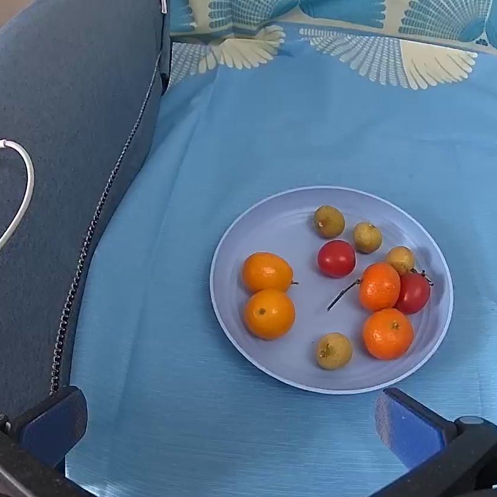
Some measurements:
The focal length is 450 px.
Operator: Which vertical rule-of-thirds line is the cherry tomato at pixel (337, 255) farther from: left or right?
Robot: left
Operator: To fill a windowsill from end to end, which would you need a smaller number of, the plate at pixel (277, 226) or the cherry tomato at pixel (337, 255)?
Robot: the plate
